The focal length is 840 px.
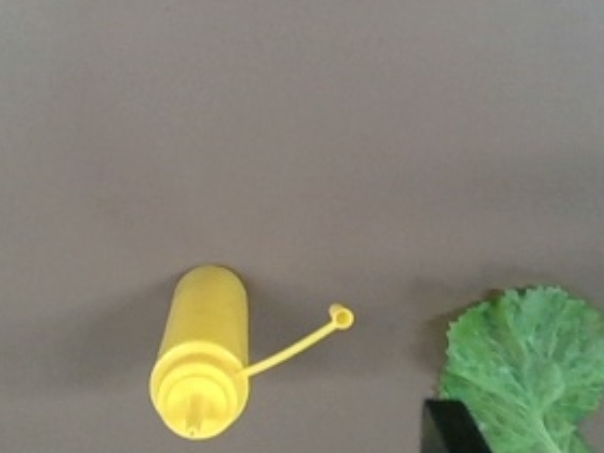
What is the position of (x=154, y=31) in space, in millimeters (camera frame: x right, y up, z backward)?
(-91, 120, -500)

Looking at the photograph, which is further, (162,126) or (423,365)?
(423,365)

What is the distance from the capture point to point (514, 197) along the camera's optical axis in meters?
0.543

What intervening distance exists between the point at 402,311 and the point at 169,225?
0.160 m

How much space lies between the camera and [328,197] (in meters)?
0.534

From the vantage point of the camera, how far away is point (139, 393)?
55.8 centimetres

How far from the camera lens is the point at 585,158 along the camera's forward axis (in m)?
0.540

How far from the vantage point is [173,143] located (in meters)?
0.518

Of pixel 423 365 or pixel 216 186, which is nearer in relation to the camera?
pixel 216 186

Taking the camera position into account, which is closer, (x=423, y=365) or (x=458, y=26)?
(x=458, y=26)

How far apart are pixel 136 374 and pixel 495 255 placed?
0.244 m

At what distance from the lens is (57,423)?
1.833 ft

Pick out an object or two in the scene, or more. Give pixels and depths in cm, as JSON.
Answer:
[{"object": "yellow squeeze bottle", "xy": [199, 354], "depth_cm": 40.8}, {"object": "green lettuce leaf", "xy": [531, 380], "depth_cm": 55.1}]

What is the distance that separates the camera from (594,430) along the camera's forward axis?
58.6 centimetres

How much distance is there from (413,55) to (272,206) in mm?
129

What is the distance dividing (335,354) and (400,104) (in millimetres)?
168

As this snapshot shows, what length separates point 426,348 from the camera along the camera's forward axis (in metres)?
0.564

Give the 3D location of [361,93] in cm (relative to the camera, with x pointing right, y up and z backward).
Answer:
(3.7, 8.3, -52.0)
